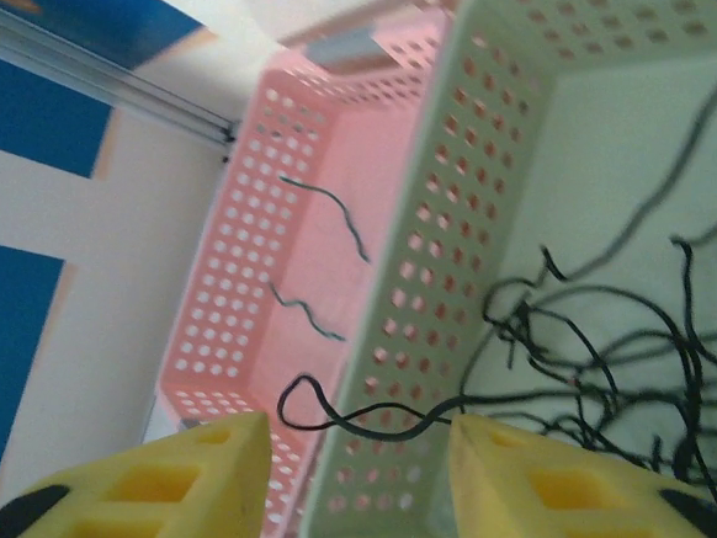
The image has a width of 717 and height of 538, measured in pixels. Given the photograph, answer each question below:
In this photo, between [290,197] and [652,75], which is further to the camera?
[290,197]

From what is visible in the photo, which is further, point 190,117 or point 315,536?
point 190,117

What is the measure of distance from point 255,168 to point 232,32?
0.114m

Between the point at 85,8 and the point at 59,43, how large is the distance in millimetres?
140

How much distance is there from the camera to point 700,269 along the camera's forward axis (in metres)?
0.201

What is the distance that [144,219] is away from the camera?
26.04 inches

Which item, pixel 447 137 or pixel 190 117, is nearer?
pixel 447 137

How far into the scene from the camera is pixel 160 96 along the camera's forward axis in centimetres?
62.3

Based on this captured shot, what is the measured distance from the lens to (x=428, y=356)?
255 millimetres

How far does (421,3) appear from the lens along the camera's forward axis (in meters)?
0.279

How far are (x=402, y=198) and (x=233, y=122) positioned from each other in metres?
0.517

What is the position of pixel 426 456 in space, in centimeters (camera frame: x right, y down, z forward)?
(3.7, 10.2, 26.6)

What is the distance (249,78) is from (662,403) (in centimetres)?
45.0

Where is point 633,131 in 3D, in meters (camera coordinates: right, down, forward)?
(0.134, -0.067, 0.235)

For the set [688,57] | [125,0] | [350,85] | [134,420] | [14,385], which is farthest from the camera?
[134,420]

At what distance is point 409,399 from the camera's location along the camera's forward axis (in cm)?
25.3

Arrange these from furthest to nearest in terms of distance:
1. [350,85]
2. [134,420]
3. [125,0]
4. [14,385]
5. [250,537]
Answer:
1. [134,420]
2. [14,385]
3. [125,0]
4. [350,85]
5. [250,537]

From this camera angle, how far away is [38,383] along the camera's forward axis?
61.3cm

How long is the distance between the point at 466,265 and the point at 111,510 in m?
0.221

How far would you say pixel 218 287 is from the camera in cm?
40.8

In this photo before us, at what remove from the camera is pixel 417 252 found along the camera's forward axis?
0.786 feet

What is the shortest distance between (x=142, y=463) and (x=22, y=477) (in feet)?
2.365

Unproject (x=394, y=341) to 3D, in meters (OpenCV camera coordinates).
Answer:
(0.018, 0.036, 0.240)
